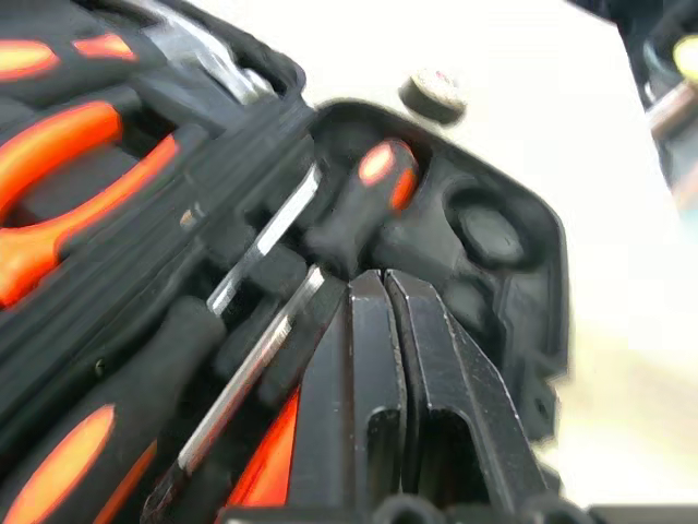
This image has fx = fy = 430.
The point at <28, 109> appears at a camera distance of 0.14 metres.
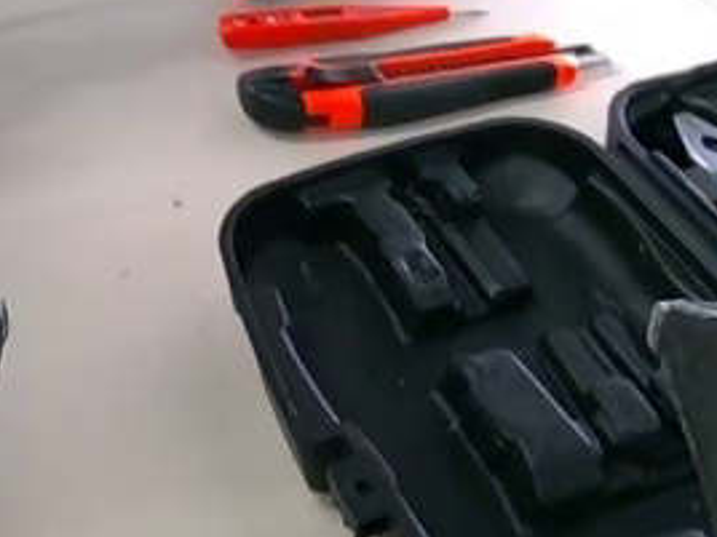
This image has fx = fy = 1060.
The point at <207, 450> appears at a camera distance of 0.31 metres.
